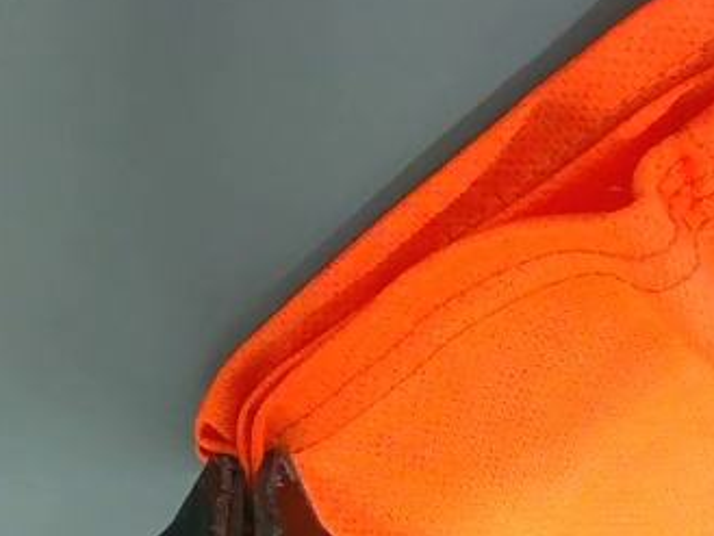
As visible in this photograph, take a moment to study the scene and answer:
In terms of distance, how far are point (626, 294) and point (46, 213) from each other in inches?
3.68

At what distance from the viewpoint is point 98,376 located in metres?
0.14

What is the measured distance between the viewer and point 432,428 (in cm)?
14.7

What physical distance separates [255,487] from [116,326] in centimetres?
3.5

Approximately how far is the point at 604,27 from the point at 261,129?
50mm

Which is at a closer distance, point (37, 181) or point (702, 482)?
point (37, 181)

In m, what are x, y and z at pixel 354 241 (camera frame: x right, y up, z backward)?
(-0.001, 0.004, -0.136)

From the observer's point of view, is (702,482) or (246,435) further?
(702,482)

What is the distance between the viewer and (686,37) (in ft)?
0.43

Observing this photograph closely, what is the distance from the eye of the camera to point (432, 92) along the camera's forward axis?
129 mm

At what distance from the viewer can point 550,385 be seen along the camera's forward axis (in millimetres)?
148

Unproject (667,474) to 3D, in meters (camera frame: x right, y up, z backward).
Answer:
(0.056, -0.038, -0.159)

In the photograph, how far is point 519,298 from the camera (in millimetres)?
143

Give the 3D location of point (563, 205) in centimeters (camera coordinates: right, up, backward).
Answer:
(3.1, 0.9, -13.7)

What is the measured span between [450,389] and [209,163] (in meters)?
0.06

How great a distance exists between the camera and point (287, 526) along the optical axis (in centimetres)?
10.4

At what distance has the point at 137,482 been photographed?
0.15 meters

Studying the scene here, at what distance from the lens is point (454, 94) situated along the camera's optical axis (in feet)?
0.42

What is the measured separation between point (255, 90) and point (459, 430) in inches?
2.63

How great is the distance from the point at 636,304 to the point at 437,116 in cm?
4.7
